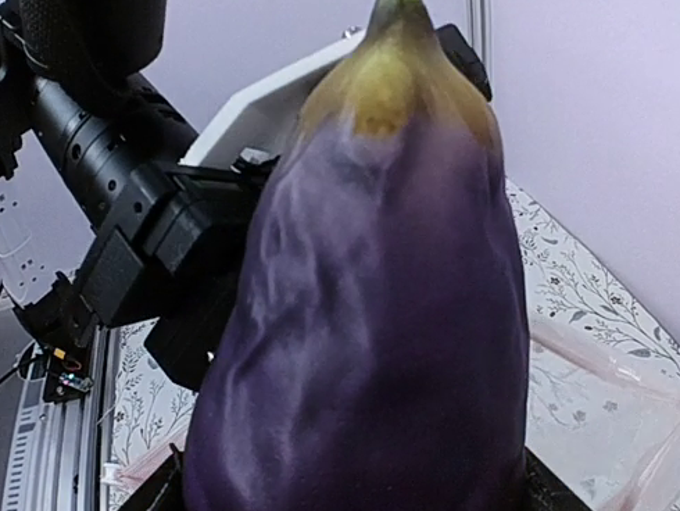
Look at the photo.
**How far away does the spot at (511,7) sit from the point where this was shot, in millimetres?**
647 mm

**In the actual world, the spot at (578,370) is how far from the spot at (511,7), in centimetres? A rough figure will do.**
55 cm

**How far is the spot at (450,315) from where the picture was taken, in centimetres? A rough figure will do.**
7 cm

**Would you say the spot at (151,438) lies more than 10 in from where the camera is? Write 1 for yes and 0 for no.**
1

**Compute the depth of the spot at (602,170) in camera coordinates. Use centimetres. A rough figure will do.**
58 cm

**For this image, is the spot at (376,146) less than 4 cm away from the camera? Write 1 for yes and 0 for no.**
0

